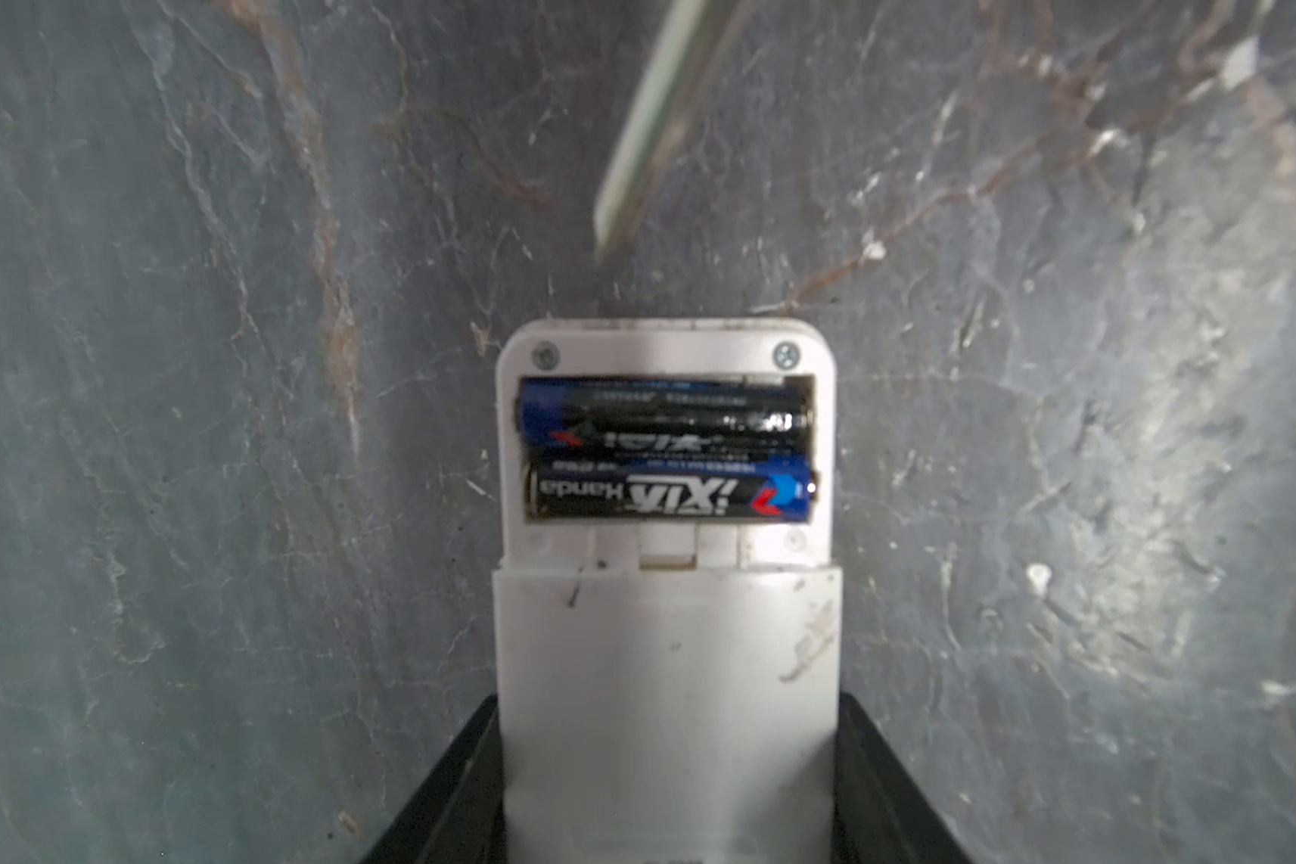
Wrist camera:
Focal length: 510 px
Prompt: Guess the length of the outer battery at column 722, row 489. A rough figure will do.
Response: 4 centimetres.

